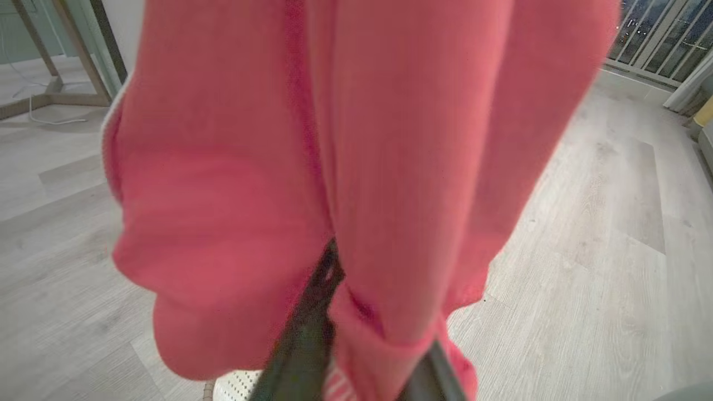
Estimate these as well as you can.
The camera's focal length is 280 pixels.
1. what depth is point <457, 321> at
From the viewpoint of this photo, point <457, 321> is 646 millimeters away.
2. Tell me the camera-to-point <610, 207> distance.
Point <610, 207> appears at a camera distance of 1102 millimeters.
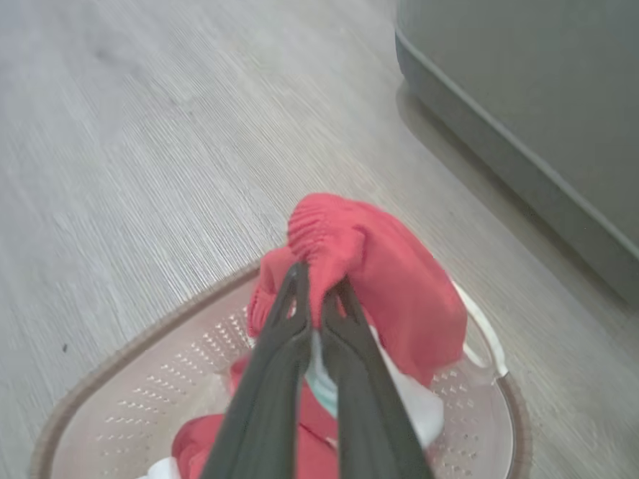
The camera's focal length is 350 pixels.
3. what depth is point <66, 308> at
From the viewpoint of this photo, point <66, 308> is 404 millimeters away.
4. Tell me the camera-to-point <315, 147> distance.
Point <315, 147> appears at a camera distance of 533 millimeters.
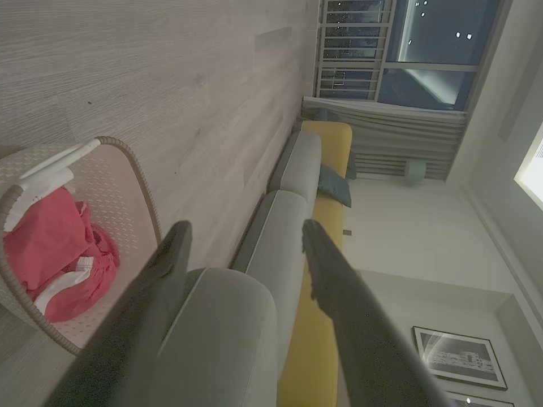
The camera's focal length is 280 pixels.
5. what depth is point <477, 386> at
From the viewpoint of this photo, point <477, 386> is 2342 millimeters away.
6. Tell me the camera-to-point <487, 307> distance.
Point <487, 307> appears at a camera distance of 2829 millimeters.
